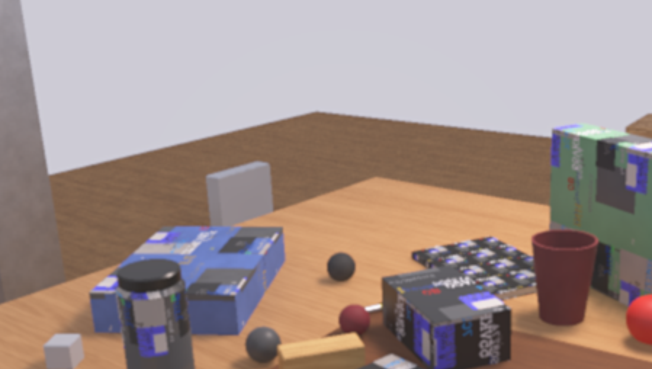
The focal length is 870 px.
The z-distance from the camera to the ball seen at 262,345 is 0.986 m.
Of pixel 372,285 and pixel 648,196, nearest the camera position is pixel 648,196.
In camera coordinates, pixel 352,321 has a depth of 1.045 m.
